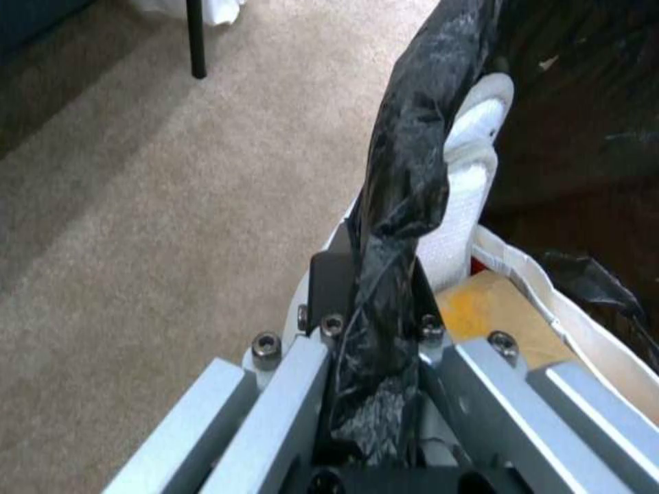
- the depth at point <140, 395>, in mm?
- I'd say 372 mm.
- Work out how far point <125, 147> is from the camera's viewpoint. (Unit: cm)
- 50.4 cm.
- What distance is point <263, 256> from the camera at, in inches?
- 18.9 in or so.
